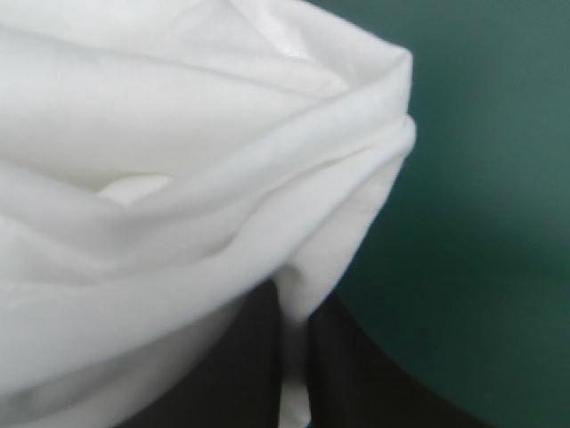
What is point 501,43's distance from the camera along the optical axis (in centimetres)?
9.4

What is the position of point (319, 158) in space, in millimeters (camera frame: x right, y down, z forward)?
(9, -9, 108)

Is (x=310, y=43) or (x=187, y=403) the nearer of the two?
(x=187, y=403)

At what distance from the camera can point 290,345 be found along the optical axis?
0.346ft

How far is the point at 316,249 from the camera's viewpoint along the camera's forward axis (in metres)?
0.106

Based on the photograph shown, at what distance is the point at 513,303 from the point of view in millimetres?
109

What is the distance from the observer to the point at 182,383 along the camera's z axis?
0.236 feet

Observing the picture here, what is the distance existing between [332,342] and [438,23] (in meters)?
0.070

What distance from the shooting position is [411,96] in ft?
0.335

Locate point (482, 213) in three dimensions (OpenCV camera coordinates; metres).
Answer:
(0.047, 0.005, 0.104)

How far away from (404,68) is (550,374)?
0.277 ft

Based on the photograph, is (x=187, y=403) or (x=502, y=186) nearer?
(x=187, y=403)

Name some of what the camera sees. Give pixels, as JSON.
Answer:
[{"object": "white T-shirt", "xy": [178, 160]}]

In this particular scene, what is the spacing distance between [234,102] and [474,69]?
0.055m

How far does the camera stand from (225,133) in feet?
0.363

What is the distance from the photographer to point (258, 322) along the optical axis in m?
0.093

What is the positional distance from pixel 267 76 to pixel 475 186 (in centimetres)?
5.6
